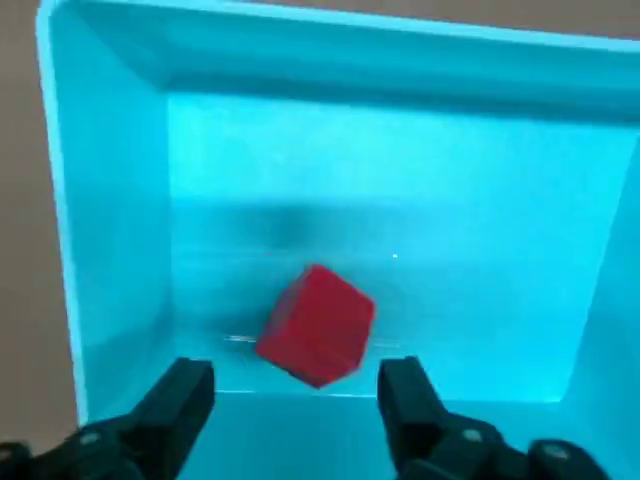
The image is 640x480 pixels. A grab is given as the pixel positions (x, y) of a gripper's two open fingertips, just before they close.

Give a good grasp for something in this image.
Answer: [[254, 370], [382, 283]]

